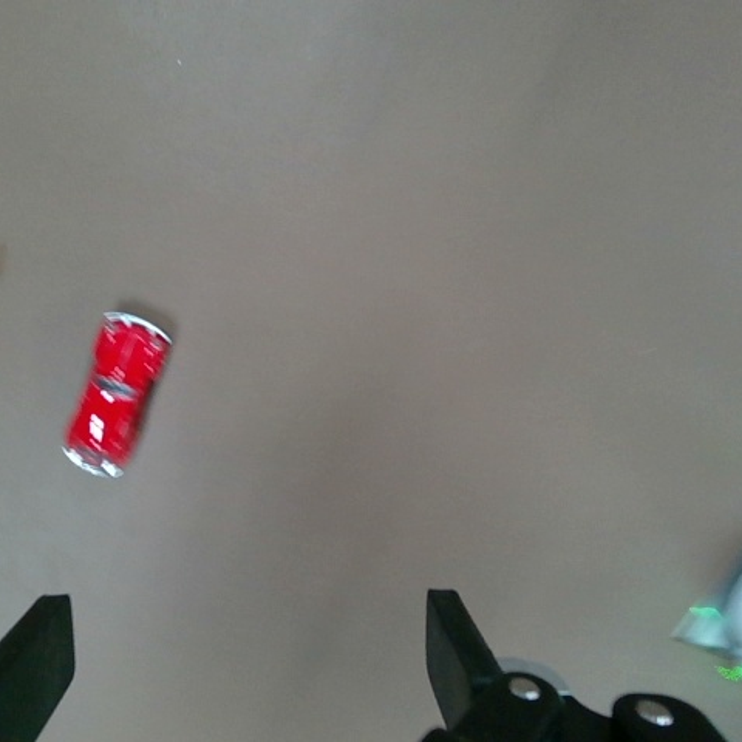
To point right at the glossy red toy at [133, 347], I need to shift 9.3 cm left and 6.2 cm up.
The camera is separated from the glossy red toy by 39.2 cm.
